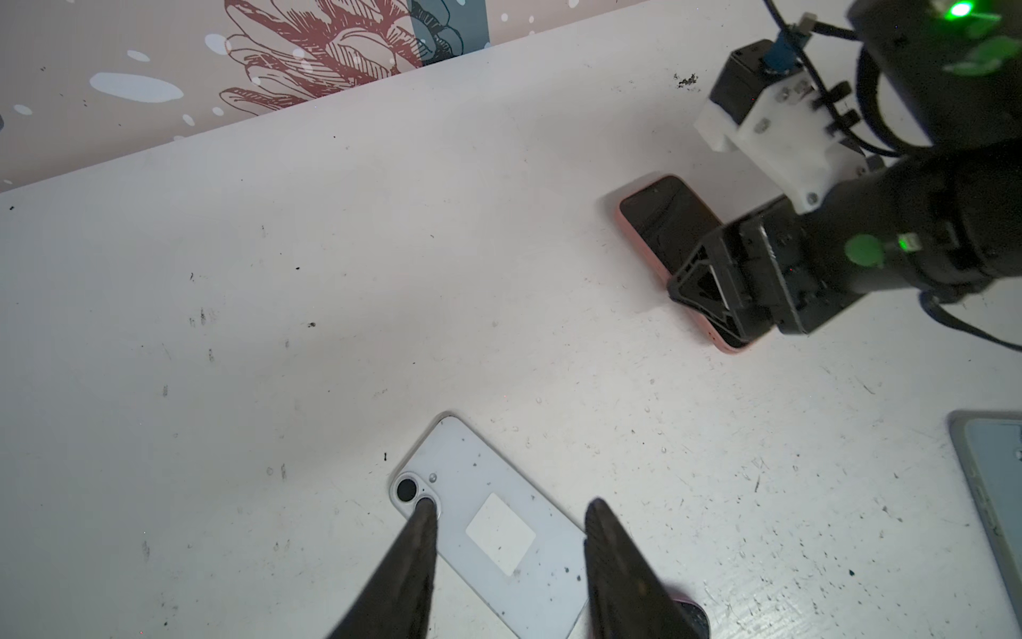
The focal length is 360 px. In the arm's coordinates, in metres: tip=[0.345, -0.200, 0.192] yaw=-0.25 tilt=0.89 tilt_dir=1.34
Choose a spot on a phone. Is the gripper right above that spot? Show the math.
Phone: at (509, 542)
Where the gripper would land: (509, 499)
Offset right in the image ≈ 0.000 m
Offset up in the image ≈ -0.025 m
Image right, in the arm's axes = (cos(yaw), sin(yaw)) = (cos(-0.25), sin(-0.25)) = (0.969, -0.247)
Image up, in the arm's axes = (-sin(yaw), cos(yaw)) = (0.247, 0.969)
Move = offset right × image right + offset up × image up = 0.000 × (0.969, -0.247) + (-0.025) × (0.247, 0.969) = (-0.006, -0.024) m
Target = tip + move = (0.345, -0.200) + (-0.006, -0.024) = (0.339, -0.224) m
Distance to move = √((-0.006)² + (-0.024)²) = 0.025 m
Lined up (within 0.02 m)? 0.025 ≥ 0.02, so no
